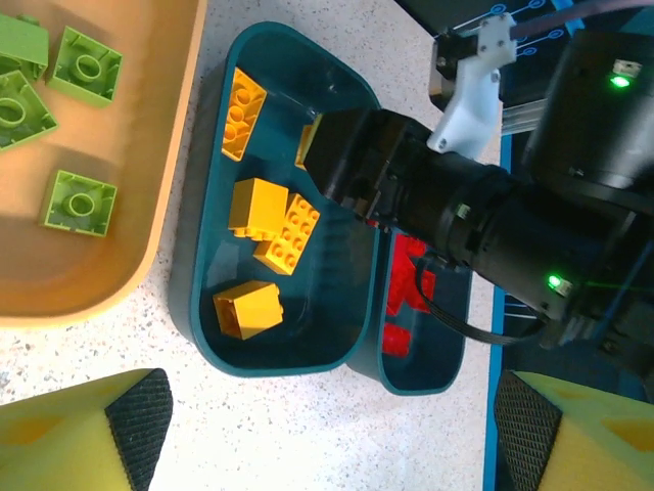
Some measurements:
farther from camera (the yellow-orange tub at (143, 235) vs the spot at (123, 135)): The spot at (123, 135).
farther from camera (the spot at (279, 235) vs the spot at (404, 230)): The spot at (279, 235).
farther from camera (the spot at (432, 39) vs the spot at (205, 179)): The spot at (432, 39).
farther from camera (the spot at (454, 248) vs the spot at (444, 272)): The spot at (444, 272).
